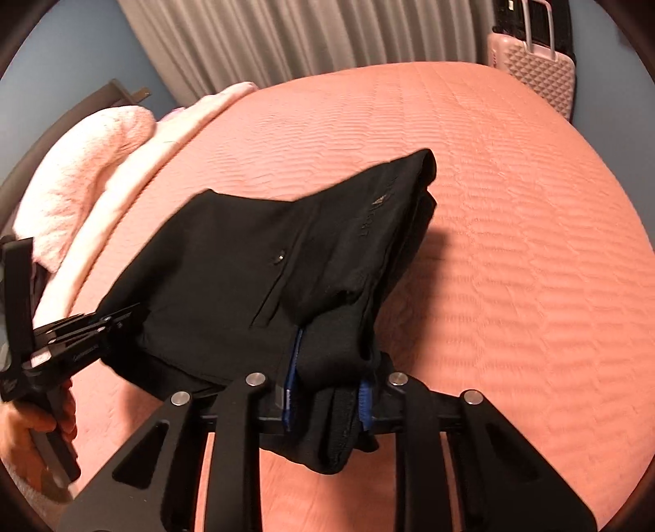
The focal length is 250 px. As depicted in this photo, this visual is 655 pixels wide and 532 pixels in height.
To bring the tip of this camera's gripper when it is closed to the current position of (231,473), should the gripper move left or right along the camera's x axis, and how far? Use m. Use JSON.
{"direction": "left", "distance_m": 0.023}

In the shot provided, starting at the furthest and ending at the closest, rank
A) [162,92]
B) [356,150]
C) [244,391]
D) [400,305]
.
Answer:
[162,92] → [356,150] → [400,305] → [244,391]

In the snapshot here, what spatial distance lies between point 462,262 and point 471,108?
394 millimetres

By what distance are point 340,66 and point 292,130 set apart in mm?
1020

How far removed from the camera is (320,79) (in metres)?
0.73

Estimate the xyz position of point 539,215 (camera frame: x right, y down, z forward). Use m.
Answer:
(0.237, -0.058, 0.202)

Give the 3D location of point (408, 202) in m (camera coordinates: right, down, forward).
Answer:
(0.048, -0.038, 0.139)

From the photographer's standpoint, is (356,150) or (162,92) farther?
(162,92)

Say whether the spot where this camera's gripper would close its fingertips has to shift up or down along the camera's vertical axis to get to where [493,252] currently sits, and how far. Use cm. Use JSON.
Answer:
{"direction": "up", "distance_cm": 5.0}

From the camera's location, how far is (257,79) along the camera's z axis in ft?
4.05

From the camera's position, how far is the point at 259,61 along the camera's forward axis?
112.6 cm

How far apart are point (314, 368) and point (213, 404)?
4.2cm

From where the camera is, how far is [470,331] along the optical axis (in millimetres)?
167

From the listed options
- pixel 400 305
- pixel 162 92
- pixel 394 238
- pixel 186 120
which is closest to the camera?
pixel 394 238

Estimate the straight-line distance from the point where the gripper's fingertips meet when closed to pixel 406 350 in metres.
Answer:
0.08

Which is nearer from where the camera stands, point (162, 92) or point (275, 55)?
point (275, 55)

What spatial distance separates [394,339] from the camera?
0.18 m

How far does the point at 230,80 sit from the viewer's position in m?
1.26

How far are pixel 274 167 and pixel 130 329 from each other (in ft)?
1.04

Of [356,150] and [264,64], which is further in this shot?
[264,64]

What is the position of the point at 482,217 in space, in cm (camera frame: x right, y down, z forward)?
(16.2, -5.1, 22.3)

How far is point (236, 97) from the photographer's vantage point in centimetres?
87.7

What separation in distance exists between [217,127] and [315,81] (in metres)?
0.38

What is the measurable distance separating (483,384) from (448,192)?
0.20 meters

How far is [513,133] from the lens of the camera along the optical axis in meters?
0.30

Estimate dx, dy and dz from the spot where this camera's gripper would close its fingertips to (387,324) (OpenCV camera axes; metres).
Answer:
(0.046, 0.008, 0.060)

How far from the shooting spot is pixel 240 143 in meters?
0.51
